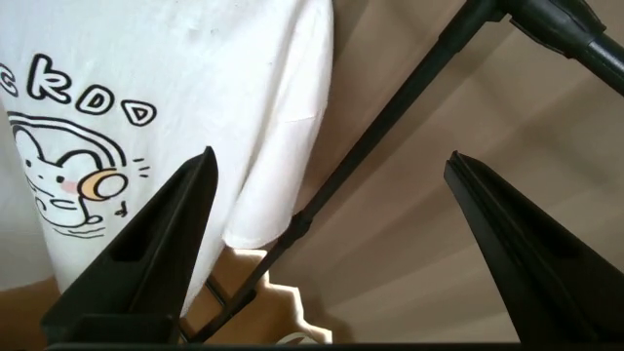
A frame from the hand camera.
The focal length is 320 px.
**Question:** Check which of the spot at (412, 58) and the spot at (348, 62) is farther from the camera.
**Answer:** The spot at (348, 62)

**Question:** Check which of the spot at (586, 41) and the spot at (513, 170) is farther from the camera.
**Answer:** The spot at (513, 170)

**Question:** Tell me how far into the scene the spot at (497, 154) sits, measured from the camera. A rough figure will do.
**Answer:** 0.53m

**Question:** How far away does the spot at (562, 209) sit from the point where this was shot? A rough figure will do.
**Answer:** 0.51m

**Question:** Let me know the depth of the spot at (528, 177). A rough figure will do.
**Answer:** 0.52m

